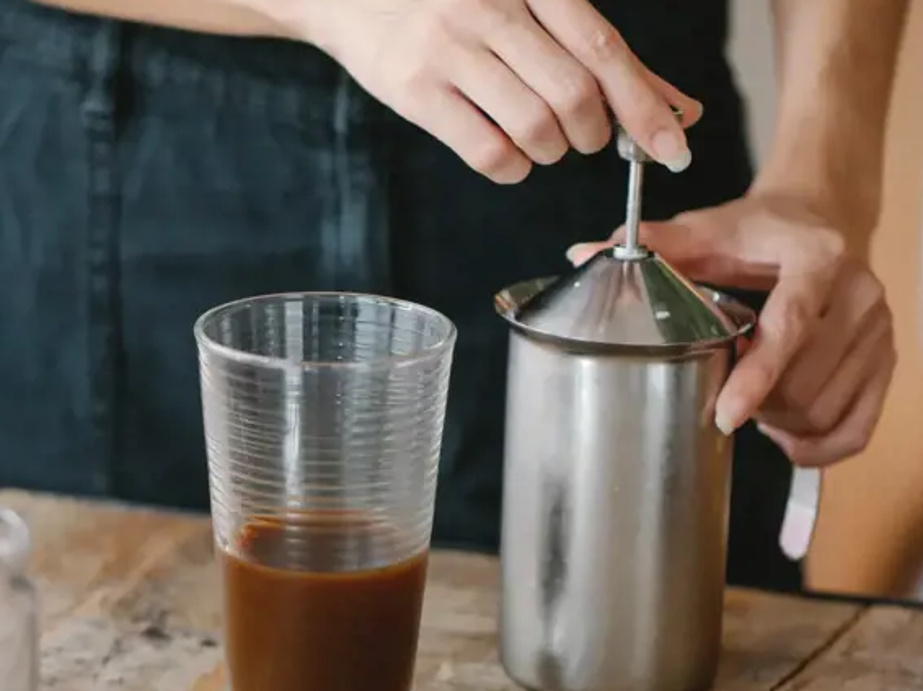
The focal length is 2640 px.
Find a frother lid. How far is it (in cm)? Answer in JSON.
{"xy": [625, 307], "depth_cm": 92.0}
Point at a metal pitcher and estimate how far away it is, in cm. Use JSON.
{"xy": [617, 481], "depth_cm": 93.4}
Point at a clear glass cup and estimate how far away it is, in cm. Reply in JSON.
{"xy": [323, 512], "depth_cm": 90.3}
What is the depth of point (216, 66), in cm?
118.2
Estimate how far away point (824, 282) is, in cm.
104.0
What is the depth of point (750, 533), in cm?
129.1
